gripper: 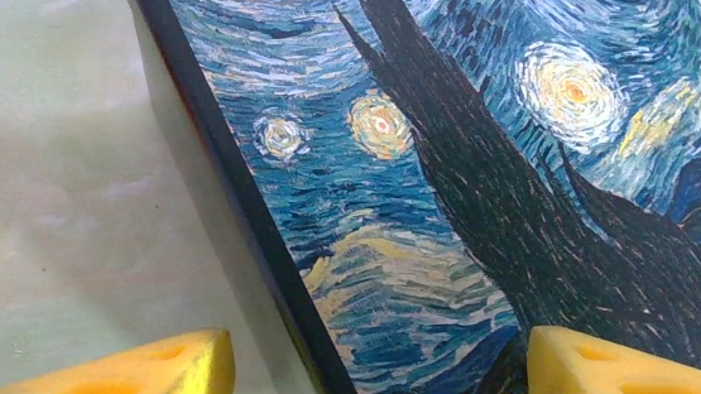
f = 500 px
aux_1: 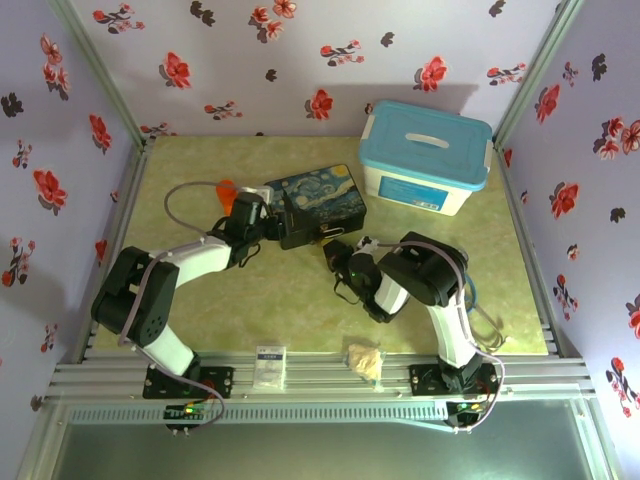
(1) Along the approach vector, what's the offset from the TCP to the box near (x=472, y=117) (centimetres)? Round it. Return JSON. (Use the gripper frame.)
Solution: {"result_cm": 4}
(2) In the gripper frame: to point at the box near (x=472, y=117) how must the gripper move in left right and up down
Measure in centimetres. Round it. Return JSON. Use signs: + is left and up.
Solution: {"left_cm": -2, "up_cm": 3}
